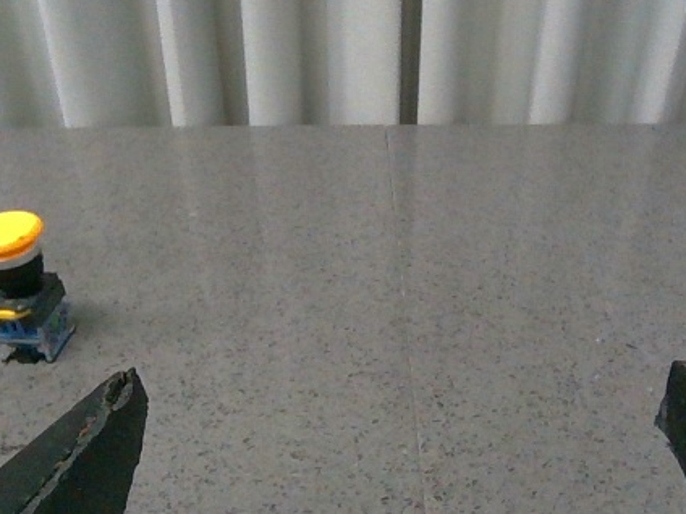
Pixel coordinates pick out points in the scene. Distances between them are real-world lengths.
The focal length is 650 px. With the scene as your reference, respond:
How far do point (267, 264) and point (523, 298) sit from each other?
0.165 meters

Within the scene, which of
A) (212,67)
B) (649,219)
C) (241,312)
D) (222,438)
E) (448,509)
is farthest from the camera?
(212,67)

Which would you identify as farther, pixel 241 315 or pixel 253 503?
pixel 241 315

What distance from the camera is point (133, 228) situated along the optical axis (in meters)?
0.472

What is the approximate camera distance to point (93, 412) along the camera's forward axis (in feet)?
0.280

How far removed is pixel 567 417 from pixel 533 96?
43.6cm

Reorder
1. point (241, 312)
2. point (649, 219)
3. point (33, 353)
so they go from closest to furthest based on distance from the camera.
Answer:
point (33, 353) < point (241, 312) < point (649, 219)

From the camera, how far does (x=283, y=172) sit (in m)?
0.558

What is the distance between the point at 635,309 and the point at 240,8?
0.469 metres

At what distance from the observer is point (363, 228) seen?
471 millimetres

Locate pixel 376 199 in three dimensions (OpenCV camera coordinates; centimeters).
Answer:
(2.6, -4.6, 51.0)

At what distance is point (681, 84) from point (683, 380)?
2.155ft

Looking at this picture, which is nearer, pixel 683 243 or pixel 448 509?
pixel 448 509

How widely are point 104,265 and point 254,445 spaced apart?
19.6cm

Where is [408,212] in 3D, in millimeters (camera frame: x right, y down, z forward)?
(50, -34, 490)

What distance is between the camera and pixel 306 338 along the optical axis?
14.25 inches

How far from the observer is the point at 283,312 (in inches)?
15.08

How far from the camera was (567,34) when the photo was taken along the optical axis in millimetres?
620

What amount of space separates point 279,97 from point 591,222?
348mm

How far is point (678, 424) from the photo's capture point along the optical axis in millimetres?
99

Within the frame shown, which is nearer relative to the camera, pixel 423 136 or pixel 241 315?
pixel 241 315

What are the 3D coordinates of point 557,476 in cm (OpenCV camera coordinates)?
(9.3, 9.5, 28.1)

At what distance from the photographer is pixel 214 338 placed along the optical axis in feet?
1.188
